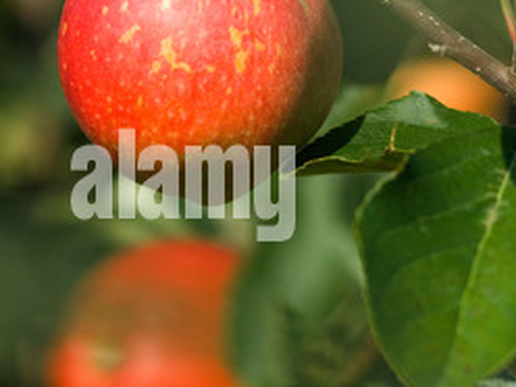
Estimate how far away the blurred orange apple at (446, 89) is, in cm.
95.0
